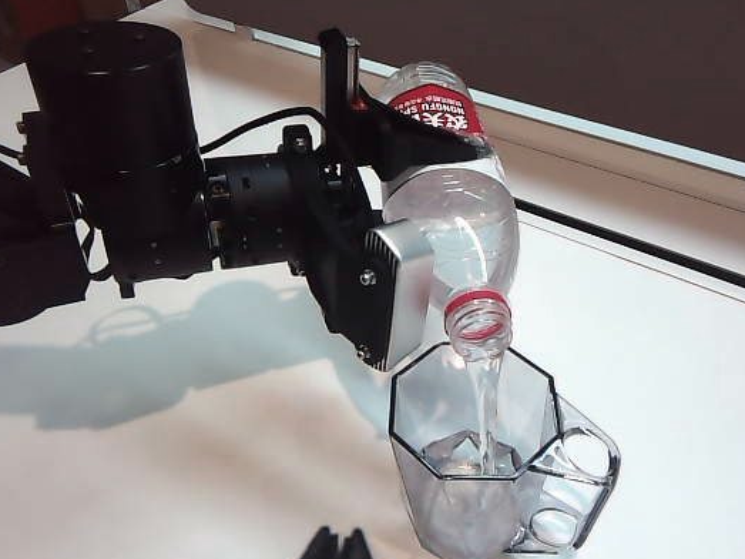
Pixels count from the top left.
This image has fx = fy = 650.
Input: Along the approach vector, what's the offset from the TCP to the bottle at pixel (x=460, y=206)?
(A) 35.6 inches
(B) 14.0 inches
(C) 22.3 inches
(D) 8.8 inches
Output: D
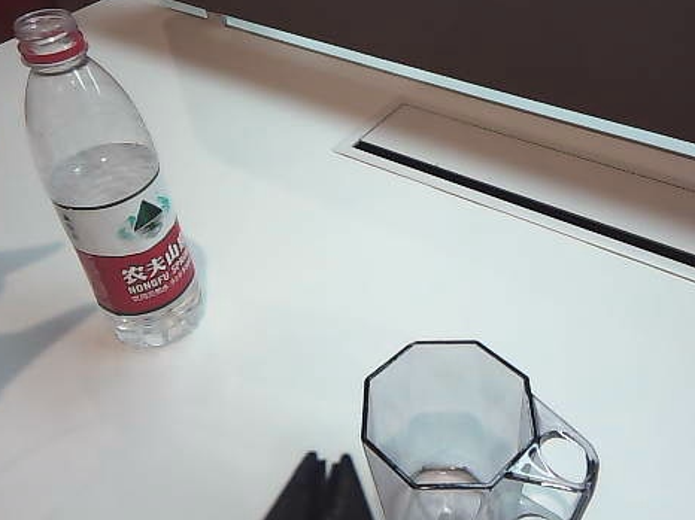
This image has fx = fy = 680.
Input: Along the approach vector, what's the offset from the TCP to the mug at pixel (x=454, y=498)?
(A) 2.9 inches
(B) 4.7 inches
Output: B
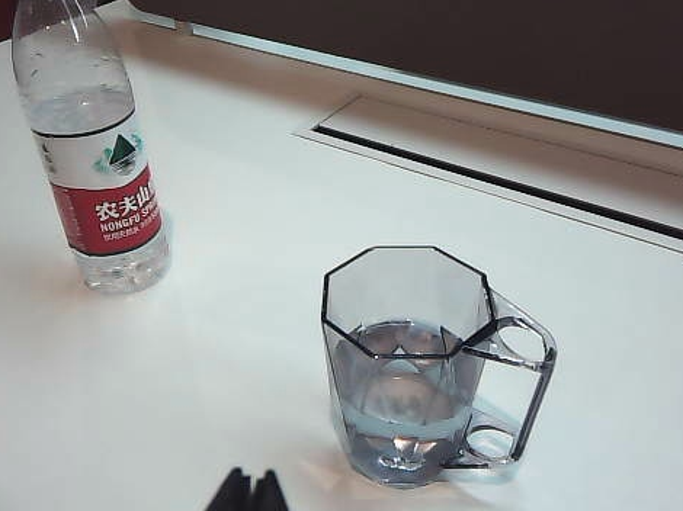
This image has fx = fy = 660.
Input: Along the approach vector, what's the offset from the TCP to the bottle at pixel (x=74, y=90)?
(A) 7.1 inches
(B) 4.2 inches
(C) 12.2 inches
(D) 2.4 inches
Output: C
